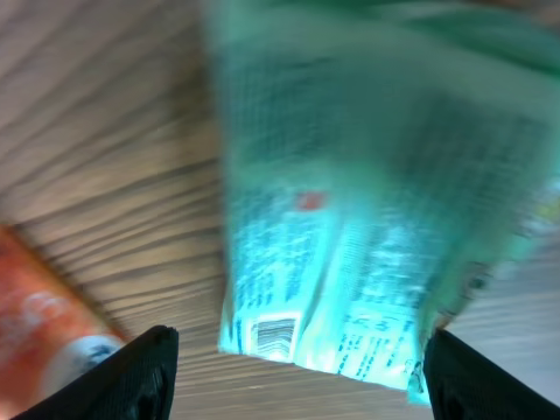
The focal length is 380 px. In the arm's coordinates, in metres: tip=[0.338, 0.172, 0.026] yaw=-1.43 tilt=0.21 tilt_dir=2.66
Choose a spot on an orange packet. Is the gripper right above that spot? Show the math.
Orange packet: pixel (22, 336)
Spot straight below the gripper: (313, 275)
Gap right in the picture ≈ -0.096 m
Gap up in the picture ≈ -0.025 m
Picture right, in the arm's axes = (cos(yaw), sin(yaw)) = (cos(-1.43), sin(-1.43)) = (0.140, -0.990)
Picture up, in the arm's axes = (-sin(yaw), cos(yaw)) = (0.990, 0.140)
Move = gap right × picture right + gap up × picture up = -0.096 × (0.140, -0.990) + (-0.025) × (0.990, 0.140) = (-0.038, 0.092) m
Goal = tip + move = (0.338, 0.172) + (-0.038, 0.092) = (0.300, 0.264) m
Length of the move = √((-0.038)² + 0.092²) = 0.100 m
Lined up (within 0.02 m)? 0.100 ≥ 0.02, so no
